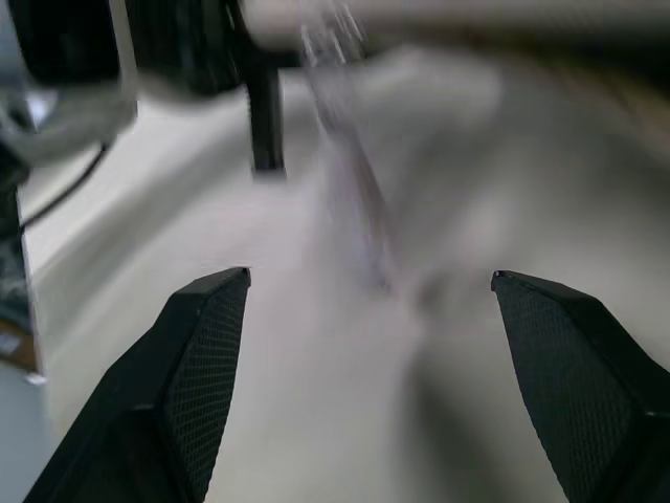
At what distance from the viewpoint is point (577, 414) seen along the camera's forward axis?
0.068m

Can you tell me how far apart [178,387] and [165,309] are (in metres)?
0.017

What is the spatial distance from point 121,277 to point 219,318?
0.185m

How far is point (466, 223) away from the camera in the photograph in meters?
0.142

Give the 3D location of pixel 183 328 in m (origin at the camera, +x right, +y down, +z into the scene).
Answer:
(-0.024, 0.013, 0.067)

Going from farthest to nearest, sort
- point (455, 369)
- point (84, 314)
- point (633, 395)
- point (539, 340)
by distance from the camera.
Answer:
1. point (84, 314)
2. point (455, 369)
3. point (539, 340)
4. point (633, 395)

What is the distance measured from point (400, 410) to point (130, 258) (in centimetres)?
19.4

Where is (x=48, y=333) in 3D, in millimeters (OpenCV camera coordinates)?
(-160, 47, 233)

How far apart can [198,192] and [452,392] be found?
196 millimetres

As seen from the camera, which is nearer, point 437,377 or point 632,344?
point 632,344

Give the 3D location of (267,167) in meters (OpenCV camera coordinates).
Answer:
(-0.026, -0.035, 0.170)

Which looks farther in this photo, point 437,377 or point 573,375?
point 437,377

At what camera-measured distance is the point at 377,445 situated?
110 millimetres

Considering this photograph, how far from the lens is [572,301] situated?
0.074 meters

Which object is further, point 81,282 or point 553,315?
point 81,282

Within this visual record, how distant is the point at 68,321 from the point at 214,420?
20.5cm

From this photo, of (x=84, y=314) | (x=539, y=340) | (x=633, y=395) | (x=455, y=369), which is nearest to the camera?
(x=633, y=395)

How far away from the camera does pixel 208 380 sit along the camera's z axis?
7.1 cm

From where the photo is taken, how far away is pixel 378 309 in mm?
137

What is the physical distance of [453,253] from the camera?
138 millimetres

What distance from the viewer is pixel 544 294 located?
7.9 centimetres

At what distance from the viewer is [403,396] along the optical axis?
4.57 inches

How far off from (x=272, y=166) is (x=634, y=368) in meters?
0.140
